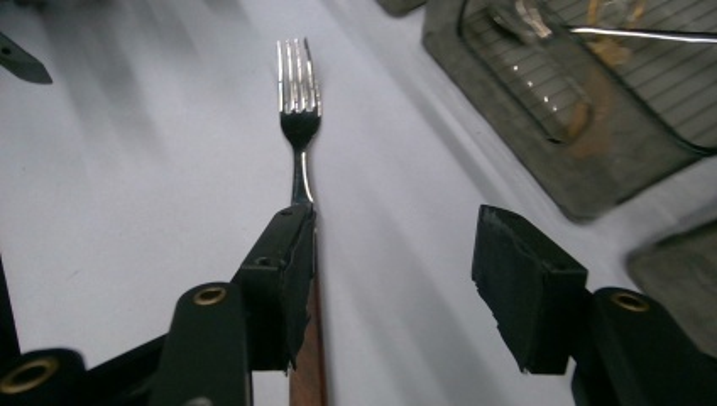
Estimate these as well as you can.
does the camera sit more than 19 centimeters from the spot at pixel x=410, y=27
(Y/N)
Y
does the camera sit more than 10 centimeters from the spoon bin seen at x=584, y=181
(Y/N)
Y
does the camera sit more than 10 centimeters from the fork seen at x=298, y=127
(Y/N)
Y
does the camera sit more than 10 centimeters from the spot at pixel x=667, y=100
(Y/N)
Y
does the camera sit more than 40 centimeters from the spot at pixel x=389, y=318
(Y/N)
N
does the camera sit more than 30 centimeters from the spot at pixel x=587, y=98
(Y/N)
N
